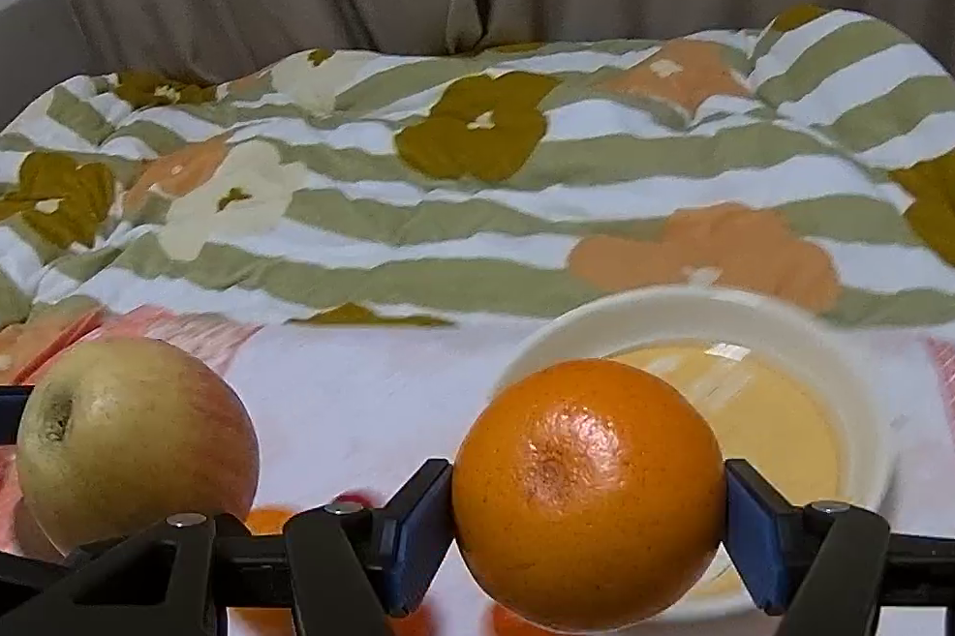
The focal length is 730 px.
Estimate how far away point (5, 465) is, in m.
0.382
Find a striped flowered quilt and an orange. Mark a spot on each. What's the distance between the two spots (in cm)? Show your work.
Striped flowered quilt: at (804, 159), depth ≈ 83.3 cm
Orange: at (589, 486), depth ≈ 11.8 cm
Gap across the image ≈ 33.8 cm
Depth gap = 83.3 - 11.8 = 71.5 cm
Distance = √(gap across the image² + depth gap²) = √(33.8² + 71.5²) = 79.1 cm
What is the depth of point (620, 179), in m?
0.883
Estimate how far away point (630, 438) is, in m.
0.122
